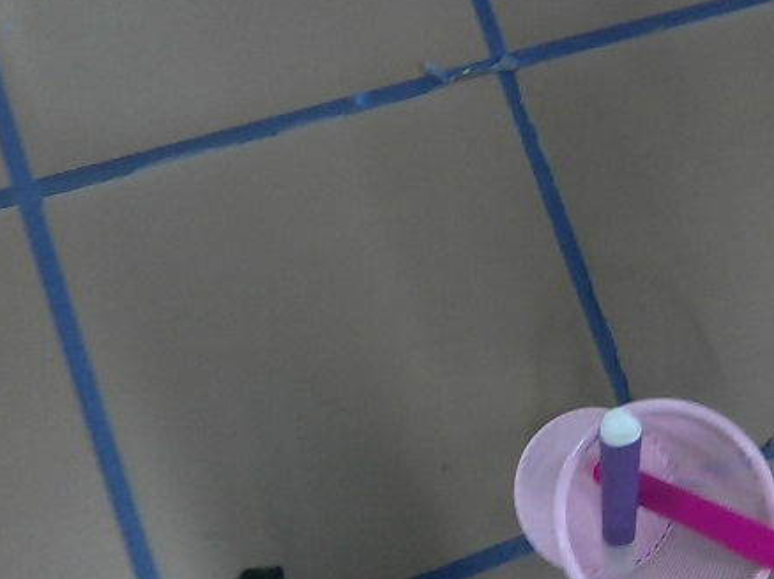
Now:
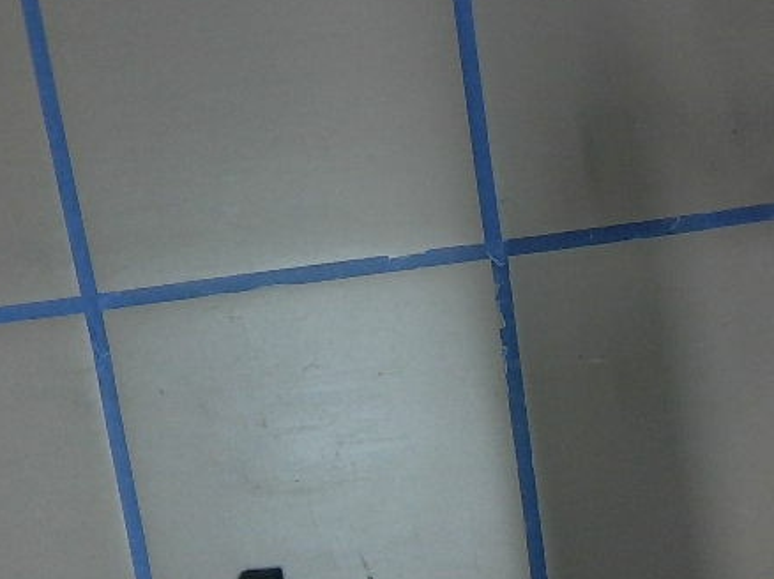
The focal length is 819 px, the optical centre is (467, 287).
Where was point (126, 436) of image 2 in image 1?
out of view
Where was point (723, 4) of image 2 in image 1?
[400, 331]
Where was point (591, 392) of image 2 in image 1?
out of view
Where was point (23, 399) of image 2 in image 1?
out of view
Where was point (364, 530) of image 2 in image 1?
out of view
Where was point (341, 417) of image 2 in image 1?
out of view
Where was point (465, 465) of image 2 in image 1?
out of view
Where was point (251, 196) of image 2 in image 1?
out of view
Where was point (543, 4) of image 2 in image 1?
[193, 371]
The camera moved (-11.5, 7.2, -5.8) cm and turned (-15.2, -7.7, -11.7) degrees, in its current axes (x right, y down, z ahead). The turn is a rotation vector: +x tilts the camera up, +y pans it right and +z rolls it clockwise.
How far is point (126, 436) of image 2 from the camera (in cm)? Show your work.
In image 1: out of view, so can't triangulate
Depth ~ 49.3 cm
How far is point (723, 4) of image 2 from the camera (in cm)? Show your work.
In image 1: (400, 331)
Lens distortion: small
With the camera's turn undone = (400, 331) rotated by (15.2, 7.7, 11.7) degrees = (525, 109)
Parallax in x = 525 - 723 = -198 px
Pixels from centre = 525 - 467 = 58 px
Depth = (focal length * move right - pixels from centre * move ahead) / parallax = (819 * (-11.5) - 58 * (-5.8)) / (-198) = (-9418.5 - (-336.4)) / (-198) = -9082.1 / (-198) = 45.9 cm
